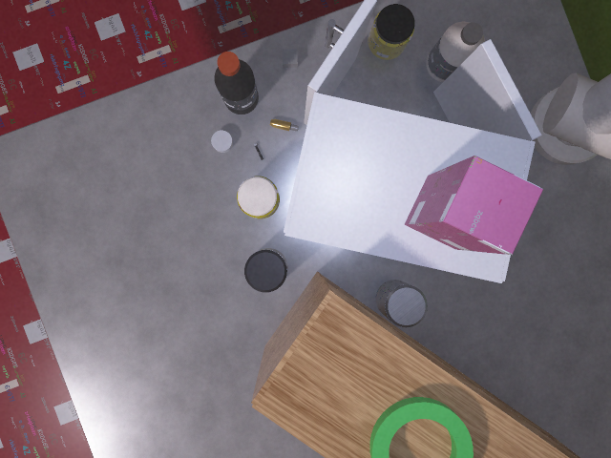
[request] Find the distance between the cylinder seen at column 221, row 141 and the camera. In millimeters, please. Roughly is fine.
[reply] 1107
[request] how far the cylinder seen at column 221, row 141 from point column 242, row 110
In millimeters, please. Roughly is fine.
[reply] 64
[request] Guess how far the jar seen at column 258, row 197 is from the lens. In millimeters, please. Roughly is fine.
[reply] 1021
[request] If I'm looking through this camera, how far away is the bottle seen at column 236, row 84? In millimeters, please. Roughly is fine.
[reply] 958
[request] From where this photo was taken, how far away is the can seen at column 401, row 302? In millimeters, please. Roughly is fine.
[reply] 1010
[request] For the log: distance between the can seen at column 401, row 302 and the bottle seen at column 236, row 84? In millimeters, please. Roughly is fine.
[reply] 413
